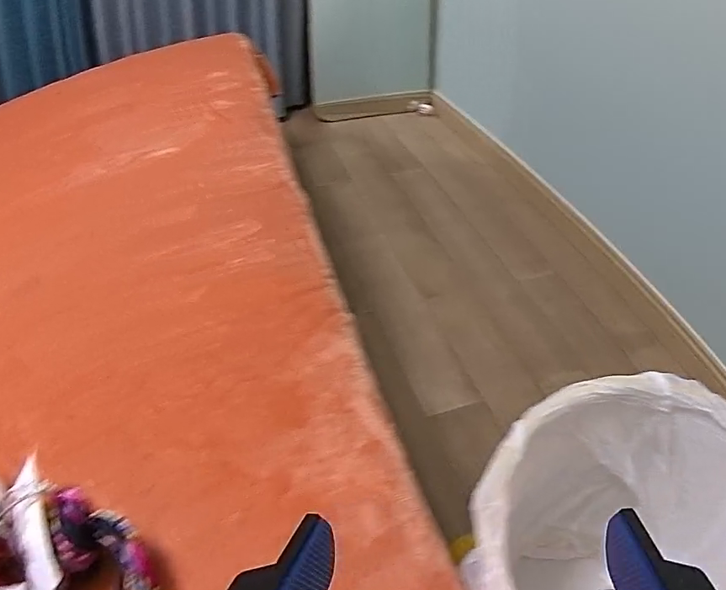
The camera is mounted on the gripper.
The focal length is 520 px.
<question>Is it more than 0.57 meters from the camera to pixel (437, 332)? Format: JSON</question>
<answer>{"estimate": true}</answer>
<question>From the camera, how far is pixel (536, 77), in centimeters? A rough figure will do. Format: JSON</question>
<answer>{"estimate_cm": 137}</answer>
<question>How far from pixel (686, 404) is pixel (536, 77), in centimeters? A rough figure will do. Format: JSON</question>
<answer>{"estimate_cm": 131}</answer>
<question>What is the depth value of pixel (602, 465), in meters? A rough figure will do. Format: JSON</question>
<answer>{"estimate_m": 0.36}</answer>
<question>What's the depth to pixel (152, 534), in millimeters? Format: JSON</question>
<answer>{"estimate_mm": 287}</answer>
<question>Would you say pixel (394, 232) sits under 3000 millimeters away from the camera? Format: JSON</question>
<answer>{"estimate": true}</answer>
